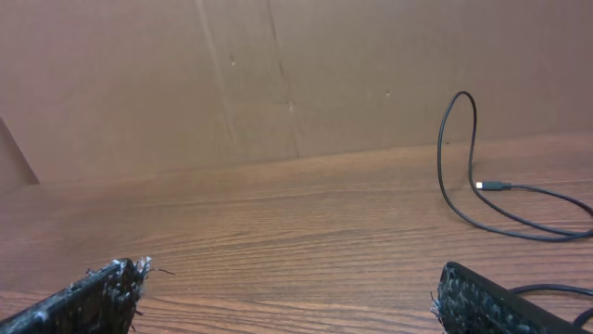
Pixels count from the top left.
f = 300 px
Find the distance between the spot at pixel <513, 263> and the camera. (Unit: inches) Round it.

The depth is 12 in.

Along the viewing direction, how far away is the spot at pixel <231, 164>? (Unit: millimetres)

Looks like 710 mm.

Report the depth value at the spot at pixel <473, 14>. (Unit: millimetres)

484 mm.

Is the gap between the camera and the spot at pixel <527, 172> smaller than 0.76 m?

yes

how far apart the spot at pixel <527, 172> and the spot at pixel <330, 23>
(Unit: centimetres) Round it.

About 40 cm apart.

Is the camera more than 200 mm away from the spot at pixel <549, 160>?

yes

